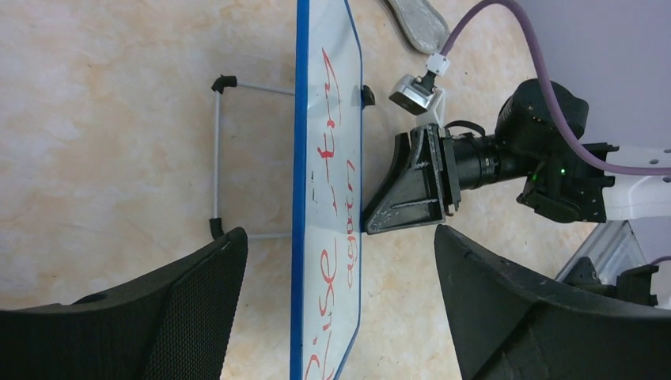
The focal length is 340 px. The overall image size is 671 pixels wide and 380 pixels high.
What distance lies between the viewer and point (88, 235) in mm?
270

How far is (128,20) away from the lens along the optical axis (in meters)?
0.315

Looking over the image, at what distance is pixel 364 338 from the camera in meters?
0.374

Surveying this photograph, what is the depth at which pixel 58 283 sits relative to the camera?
256 millimetres

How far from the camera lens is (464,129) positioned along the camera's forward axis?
0.527 metres

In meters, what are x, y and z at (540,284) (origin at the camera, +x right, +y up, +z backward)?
(0.050, -0.024, -0.084)

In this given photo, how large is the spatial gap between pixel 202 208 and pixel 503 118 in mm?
311

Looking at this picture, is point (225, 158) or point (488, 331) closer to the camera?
point (488, 331)

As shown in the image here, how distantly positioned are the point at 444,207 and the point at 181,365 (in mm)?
312

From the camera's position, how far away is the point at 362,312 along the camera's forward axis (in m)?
0.380

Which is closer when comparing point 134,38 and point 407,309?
point 134,38

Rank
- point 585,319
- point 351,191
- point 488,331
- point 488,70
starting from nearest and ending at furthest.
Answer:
point 585,319
point 488,331
point 351,191
point 488,70

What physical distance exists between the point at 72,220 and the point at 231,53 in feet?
0.706

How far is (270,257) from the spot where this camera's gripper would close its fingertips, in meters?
0.209

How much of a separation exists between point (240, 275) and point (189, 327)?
0.046 metres

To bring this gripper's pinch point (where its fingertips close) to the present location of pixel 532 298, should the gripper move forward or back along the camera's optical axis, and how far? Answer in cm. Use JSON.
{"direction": "back", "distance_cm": 7.6}

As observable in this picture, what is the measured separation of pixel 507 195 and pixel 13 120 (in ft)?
1.964

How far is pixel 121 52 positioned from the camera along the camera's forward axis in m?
0.307

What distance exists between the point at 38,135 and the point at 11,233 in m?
0.077

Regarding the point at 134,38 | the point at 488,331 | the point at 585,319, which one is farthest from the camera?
the point at 134,38

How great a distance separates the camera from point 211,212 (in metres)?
0.321

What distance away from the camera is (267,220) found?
34.6 centimetres

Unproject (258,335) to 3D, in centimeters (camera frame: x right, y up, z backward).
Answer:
(-7.8, -13.7, -32.1)

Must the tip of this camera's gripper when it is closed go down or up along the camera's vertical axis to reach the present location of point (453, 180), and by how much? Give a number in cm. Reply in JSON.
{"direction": "up", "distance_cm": 2.9}

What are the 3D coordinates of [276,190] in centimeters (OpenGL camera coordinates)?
(-6.7, 0.0, -35.7)

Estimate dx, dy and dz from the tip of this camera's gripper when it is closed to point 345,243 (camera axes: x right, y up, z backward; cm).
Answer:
(0.3, -2.0, -10.5)

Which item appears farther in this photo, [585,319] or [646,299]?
[646,299]
